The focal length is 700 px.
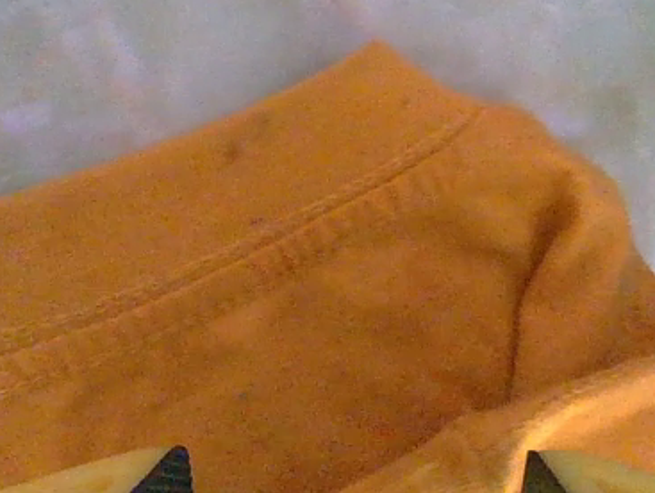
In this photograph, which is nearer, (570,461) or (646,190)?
(570,461)

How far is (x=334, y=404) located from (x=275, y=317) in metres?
0.02

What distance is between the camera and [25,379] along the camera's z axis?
9.8 centimetres

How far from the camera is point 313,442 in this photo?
115 millimetres

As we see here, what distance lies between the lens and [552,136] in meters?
0.13

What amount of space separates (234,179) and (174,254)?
1.5cm

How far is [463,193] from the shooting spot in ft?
0.40

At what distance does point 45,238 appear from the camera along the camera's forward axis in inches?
3.88

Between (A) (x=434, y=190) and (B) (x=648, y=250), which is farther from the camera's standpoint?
(B) (x=648, y=250)

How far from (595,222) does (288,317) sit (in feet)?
0.19

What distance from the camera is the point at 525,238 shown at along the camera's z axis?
12.7cm

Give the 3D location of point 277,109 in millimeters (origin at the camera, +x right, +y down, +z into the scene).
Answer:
(-8, -21, 110)

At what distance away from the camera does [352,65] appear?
0.11 m

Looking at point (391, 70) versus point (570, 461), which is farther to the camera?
point (391, 70)

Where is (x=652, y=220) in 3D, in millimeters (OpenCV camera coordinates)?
(68, -5, 144)

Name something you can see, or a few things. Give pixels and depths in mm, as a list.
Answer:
- orange cloth (311,311): 115 mm

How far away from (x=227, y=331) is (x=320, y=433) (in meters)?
0.02

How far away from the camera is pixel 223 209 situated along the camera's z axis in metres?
0.11
